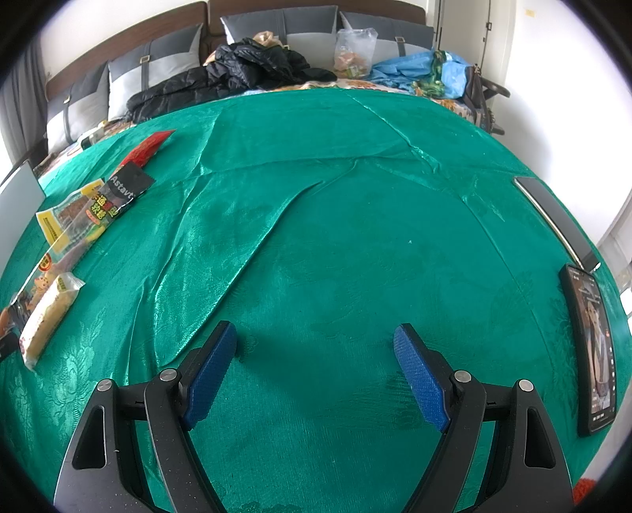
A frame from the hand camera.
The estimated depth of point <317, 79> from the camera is 792 mm.
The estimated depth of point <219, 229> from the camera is 167 mm.
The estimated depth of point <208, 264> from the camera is 148 mm.
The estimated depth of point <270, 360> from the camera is 113 mm.
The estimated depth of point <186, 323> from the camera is 122 mm.
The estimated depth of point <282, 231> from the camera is 165 mm.
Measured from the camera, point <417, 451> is 81 mm away.
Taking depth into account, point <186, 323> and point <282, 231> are 87 mm apart.
